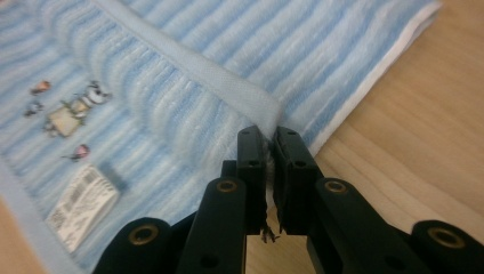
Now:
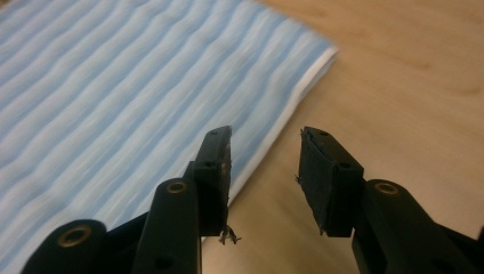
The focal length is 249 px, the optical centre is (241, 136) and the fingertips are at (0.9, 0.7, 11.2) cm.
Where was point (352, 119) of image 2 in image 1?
[438, 102]
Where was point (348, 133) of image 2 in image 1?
[436, 116]
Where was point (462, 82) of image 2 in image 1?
out of view
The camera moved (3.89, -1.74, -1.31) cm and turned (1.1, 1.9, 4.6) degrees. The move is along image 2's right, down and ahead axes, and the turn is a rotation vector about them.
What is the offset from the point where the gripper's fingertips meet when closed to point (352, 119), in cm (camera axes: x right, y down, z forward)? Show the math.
Same point in image 1: (438, 102)
Lens distortion: small
Corrected for the turn = (438, 102) rotated by (-1.1, -1.9, -4.6) degrees = (421, 93)
Parallax in x = 421 - 352 = 69 px
Pixels from centre = 421 - 241 = 180 px
Depth = (focal length × move right - pixels from centre × move ahead) / parallax = (249 × 3.89 - 180 × (-1.31)) / 69 = (968.61 - (-235.8)) / 69 = 1204.41 / 69 = 17.5 cm
Right of the camera = (x - centre x) × depth / focal length = (352 - 241) × 17.5 / 249 = 7.8 cm
Down from the camera = (y - centre y) × depth / focal length = (119 - 136) × 17.5 / 249 = -1.2 cm
From the fingertips = (right, down, depth) - fingertips = (7.8, -1.2, 17.5) - (0.9, 0.7, 11.2) = (6.9, -1.9, 6.3) cm
Between the fingers? no
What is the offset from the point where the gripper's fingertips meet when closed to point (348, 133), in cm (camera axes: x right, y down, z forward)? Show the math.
Same point in image 1: (436, 116)
Lens distortion: small
Corrected for the turn = (436, 116) rotated by (-1.1, -1.9, -4.6) degrees = (421, 106)
Parallax in x = 421 - 348 = 73 px
Pixels from centre = 421 - 241 = 180 px
Depth = (focal length × move right - pixels from centre × move ahead) / parallax = (249 × 3.89 - 180 × (-1.31)) / 73 = (968.61 - (-235.8)) / 73 = 1204.41 / 73 = 16.5 cm
Right of the camera = (x - centre x) × depth / focal length = (348 - 241) × 16.5 / 249 = 7.1 cm
Down from the camera = (y - centre y) × depth / focal length = (133 - 136) × 16.5 / 249 = -0.2 cm
From the fingertips = (right, down, depth) - fingertips = (7.1, -0.2, 16.5) - (0.9, 0.7, 11.2) = (6.2, -0.9, 5.3) cm
Between the fingers? no
